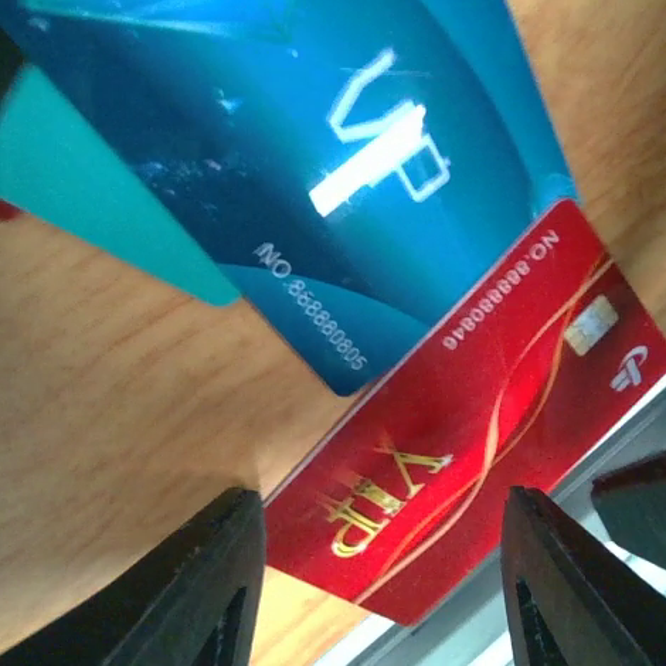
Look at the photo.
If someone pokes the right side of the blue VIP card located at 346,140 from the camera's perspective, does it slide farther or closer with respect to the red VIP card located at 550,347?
farther

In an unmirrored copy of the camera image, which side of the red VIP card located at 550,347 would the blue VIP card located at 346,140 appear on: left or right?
left

